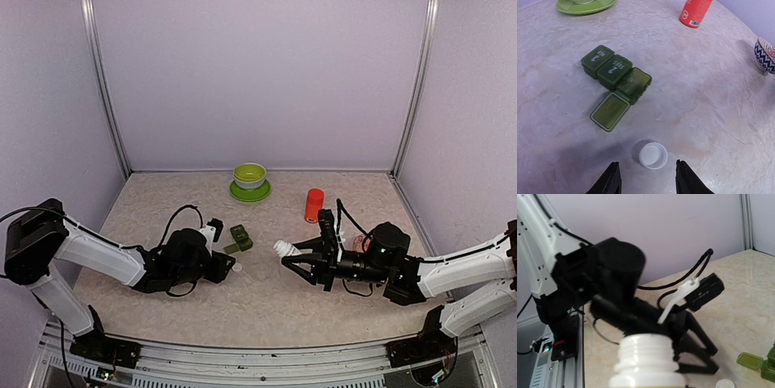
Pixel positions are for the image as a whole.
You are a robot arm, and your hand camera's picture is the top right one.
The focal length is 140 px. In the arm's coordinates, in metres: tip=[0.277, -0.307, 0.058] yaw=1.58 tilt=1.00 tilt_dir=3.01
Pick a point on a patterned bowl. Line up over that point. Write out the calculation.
Patterned bowl: pixel (766, 54)
Where the gripper would land: (638, 169)
Offset right in the image ≈ 0.287 m
Offset up in the image ≈ 0.198 m
Image right, in the arm's axes = (cos(yaw), sin(yaw)) = (cos(1.58), sin(1.58)) = (-0.009, 1.000)
Image up, in the arm's axes = (-sin(yaw), cos(yaw)) = (-1.000, -0.009)
Move = offset right * image right + offset up * image up = 0.287 * (-0.009, 1.000) + 0.198 * (-1.000, -0.009) = (-0.201, 0.285) m
New position = tip + move = (0.277, -0.307) + (-0.201, 0.285) = (0.076, -0.022) m
Length of the move = sqrt((-0.201)^2 + 0.285^2) = 0.349 m
Lined up to begin with (within 0.02 m)? 0.349 >= 0.02, so no
